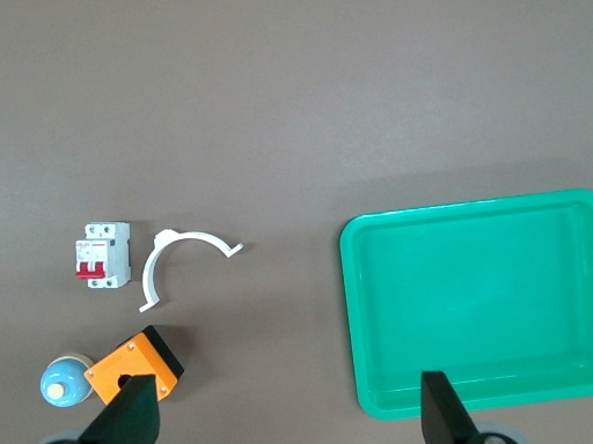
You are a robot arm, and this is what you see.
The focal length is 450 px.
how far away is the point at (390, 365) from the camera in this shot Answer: approximately 58.0 cm
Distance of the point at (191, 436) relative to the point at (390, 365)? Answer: approximately 28.0 cm
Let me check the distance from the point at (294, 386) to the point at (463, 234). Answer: approximately 29.6 cm
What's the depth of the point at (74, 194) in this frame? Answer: approximately 58.0 cm
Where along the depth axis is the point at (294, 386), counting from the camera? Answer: approximately 58.9 cm
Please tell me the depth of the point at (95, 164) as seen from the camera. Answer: approximately 57.5 cm
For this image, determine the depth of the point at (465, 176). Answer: approximately 55.5 cm
